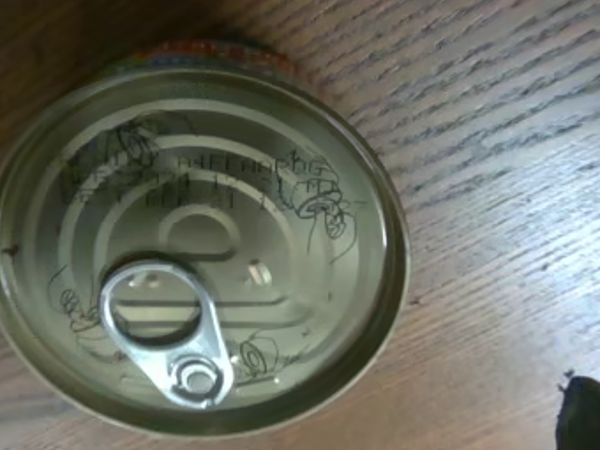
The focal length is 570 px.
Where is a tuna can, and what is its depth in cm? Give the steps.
Pixel: (195, 247)
Opposite edges: (55, 104), (332, 396)
Size in the image = √((332 − 55)² + (396 − 104)²) = 402 px
Real size ≈ 7.5 cm
Depth = focal length × real size / size in the image = 570 × 7.5 / 402 = 10.6 cm
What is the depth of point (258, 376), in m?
0.115
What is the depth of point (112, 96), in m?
0.090
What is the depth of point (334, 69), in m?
0.121
